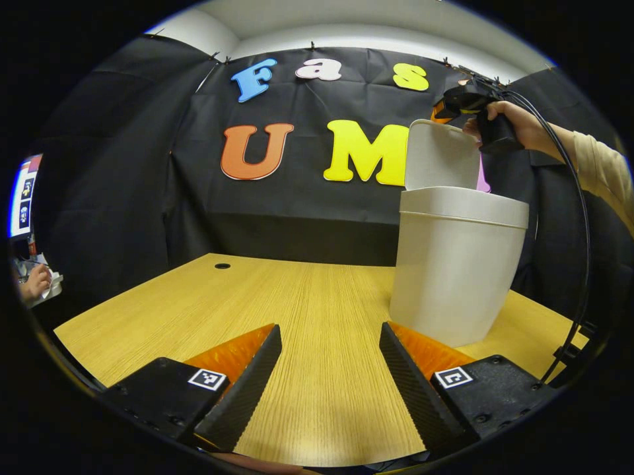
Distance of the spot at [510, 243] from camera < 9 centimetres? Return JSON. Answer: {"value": false}
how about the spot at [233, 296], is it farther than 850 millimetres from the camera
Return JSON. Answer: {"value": false}
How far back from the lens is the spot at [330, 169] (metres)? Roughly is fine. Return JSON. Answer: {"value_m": 0.72}
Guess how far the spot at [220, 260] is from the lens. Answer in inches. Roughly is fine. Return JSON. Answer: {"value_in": 26}
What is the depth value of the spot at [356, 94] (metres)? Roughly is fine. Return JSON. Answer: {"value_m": 0.69}
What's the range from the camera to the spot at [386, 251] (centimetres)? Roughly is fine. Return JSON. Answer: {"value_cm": 71}
